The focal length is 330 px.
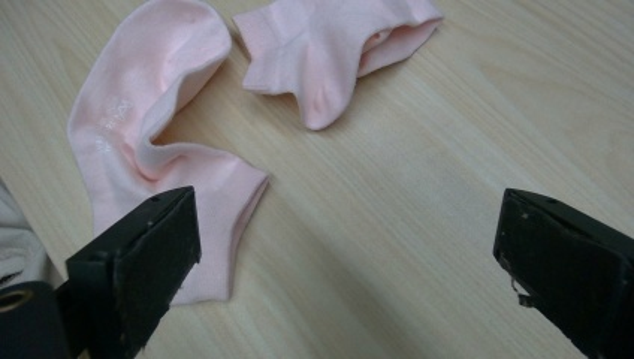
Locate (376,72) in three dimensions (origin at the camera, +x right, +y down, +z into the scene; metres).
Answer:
(0.034, -0.061, 0.186)

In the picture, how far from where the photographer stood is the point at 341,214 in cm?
16.2

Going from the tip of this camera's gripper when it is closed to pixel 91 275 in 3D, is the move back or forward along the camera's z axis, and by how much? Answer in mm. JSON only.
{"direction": "back", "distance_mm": 56}

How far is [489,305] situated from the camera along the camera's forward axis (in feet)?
0.483

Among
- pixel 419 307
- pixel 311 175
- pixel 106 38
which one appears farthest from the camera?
pixel 106 38

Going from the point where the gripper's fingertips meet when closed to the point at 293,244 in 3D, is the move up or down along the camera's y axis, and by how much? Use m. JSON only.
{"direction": "down", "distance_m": 0.025}

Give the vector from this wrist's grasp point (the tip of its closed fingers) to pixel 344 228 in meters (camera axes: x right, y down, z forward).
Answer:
(0.005, 0.018, 0.048)

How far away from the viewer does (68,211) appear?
6.70 inches

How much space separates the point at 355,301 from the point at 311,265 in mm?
26

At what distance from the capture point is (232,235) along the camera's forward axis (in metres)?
0.158

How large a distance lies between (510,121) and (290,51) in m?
0.124

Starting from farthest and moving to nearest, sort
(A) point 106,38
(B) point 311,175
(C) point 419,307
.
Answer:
(A) point 106,38 → (B) point 311,175 → (C) point 419,307

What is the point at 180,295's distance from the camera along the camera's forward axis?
0.152 m

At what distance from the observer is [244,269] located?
15.7cm

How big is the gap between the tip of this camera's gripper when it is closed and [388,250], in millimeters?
58

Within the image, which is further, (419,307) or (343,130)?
(343,130)

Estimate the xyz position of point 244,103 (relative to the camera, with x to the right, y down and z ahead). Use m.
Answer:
(-0.041, -0.042, 0.183)

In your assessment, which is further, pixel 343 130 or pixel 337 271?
pixel 343 130

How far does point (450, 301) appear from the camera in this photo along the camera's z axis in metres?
0.148

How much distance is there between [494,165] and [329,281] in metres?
0.102

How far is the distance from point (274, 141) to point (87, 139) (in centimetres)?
9.2

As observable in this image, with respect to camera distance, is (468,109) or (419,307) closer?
(419,307)

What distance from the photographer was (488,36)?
189mm

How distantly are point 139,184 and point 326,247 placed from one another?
0.098 m

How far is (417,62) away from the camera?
0.612ft

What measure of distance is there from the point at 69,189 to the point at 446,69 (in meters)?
0.218

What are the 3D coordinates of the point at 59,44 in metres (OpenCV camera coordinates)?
(-0.161, -0.085, 0.202)
